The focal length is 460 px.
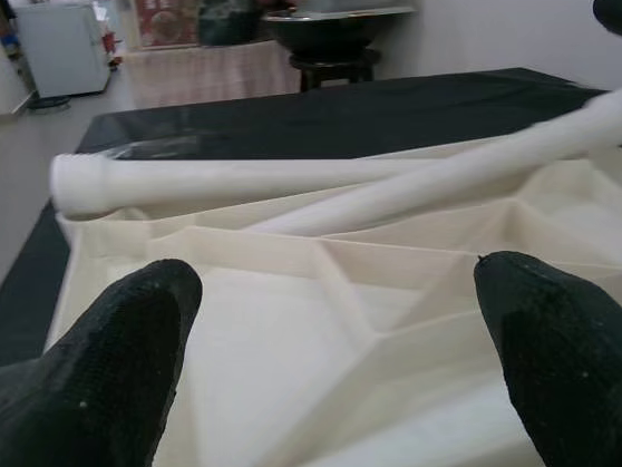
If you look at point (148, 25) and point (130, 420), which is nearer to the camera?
point (130, 420)

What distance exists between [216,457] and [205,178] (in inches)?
9.25

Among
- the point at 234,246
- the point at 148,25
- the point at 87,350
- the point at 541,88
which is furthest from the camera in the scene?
the point at 148,25

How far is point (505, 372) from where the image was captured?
89mm

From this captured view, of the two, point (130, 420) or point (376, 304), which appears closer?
point (130, 420)

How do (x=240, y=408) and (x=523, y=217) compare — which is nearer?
(x=240, y=408)

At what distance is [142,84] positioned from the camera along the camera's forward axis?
55.01 inches

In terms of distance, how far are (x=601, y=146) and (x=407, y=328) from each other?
30.2cm

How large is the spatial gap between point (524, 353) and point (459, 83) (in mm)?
858

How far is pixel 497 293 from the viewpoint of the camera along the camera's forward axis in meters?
0.092

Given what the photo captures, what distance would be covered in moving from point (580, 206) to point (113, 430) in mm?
436

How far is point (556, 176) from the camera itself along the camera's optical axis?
414 mm

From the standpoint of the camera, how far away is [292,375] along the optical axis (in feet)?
0.844

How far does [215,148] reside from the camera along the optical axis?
1.973ft

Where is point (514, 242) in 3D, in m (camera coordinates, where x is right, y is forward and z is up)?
(0.158, 0.353, -0.007)

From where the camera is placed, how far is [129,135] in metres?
0.670

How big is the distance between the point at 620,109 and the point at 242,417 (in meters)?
0.420

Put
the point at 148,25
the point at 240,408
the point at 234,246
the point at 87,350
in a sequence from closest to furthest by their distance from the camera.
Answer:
the point at 87,350 < the point at 240,408 < the point at 234,246 < the point at 148,25

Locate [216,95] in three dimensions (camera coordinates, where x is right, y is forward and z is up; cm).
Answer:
(-30.6, 147.1, 45.0)

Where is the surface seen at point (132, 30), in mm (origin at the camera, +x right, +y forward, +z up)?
(-543, 1360, 616)

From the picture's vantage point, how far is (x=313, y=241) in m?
0.326

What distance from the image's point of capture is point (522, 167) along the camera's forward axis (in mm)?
405
